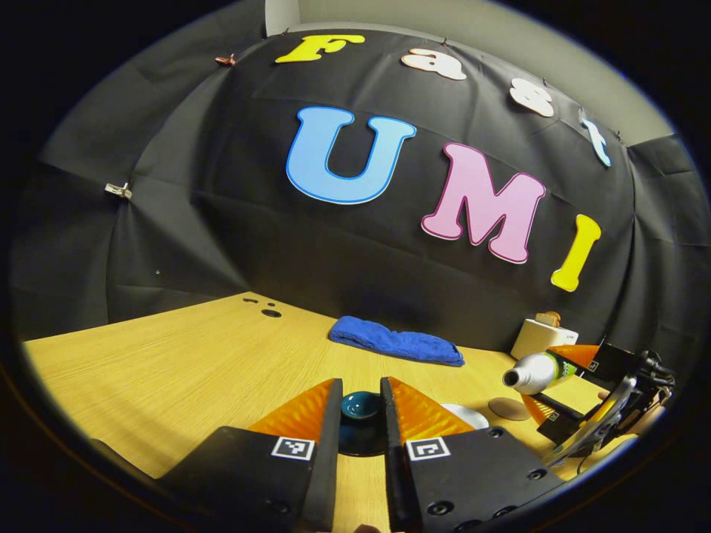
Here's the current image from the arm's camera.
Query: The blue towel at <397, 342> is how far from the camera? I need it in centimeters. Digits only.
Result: 59.4
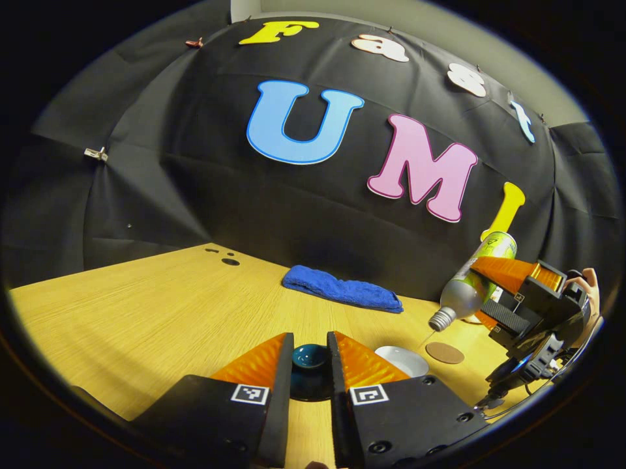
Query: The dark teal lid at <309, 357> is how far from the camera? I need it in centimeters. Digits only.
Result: 10.7
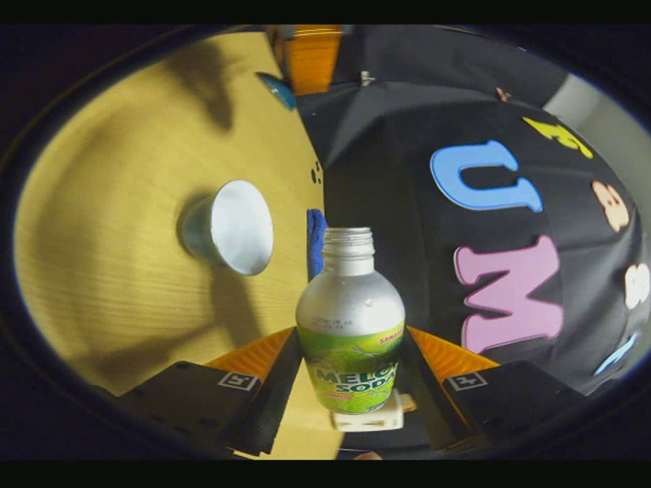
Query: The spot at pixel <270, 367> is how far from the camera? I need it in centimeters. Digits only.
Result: 8.6
